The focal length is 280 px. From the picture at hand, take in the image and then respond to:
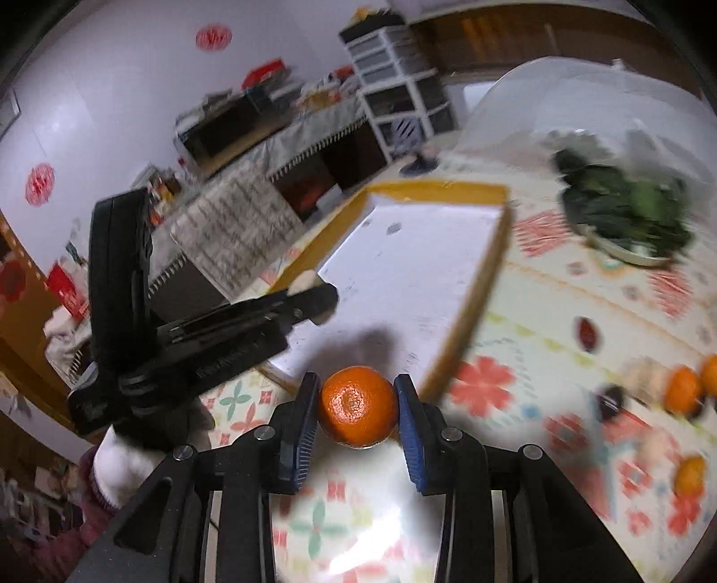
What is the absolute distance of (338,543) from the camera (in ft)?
0.508

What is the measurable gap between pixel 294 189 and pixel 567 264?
154.9 cm

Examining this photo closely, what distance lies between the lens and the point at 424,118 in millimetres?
1119

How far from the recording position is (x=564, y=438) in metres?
0.138

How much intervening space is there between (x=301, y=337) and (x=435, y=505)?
0.736ft

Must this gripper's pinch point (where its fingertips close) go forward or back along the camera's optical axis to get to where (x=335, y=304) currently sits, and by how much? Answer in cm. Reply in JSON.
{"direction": "forward", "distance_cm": 6.2}

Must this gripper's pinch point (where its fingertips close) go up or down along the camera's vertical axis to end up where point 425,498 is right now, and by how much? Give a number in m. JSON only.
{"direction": "down", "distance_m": 0.098}

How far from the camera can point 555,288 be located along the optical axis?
215mm

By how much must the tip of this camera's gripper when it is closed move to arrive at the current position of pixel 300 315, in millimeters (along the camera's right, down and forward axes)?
(-34, -33, 35)

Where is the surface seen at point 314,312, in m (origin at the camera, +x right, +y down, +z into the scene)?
(-0.026, 0.002, 0.176)

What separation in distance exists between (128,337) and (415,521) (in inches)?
8.14

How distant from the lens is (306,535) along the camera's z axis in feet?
0.545

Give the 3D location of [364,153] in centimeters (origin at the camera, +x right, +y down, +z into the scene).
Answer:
(6.1, -98.1, 153.4)

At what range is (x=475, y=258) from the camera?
277 mm

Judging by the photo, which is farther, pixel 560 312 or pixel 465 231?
pixel 465 231

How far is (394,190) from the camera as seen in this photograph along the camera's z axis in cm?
38.8

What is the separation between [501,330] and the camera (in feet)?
0.715

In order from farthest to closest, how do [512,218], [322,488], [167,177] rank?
[167,177] > [512,218] > [322,488]

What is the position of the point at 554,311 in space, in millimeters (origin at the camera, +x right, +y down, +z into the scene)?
(182, 2, 203)

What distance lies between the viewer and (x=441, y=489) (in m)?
0.060

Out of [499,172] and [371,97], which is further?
[371,97]

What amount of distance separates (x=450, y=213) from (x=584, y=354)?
0.825 feet

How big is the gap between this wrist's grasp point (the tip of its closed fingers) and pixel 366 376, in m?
0.021

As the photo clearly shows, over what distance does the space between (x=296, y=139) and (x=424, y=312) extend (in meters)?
1.291

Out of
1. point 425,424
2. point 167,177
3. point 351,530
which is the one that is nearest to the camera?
point 425,424

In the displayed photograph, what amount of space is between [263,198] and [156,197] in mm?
710

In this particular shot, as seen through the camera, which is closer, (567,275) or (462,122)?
(567,275)
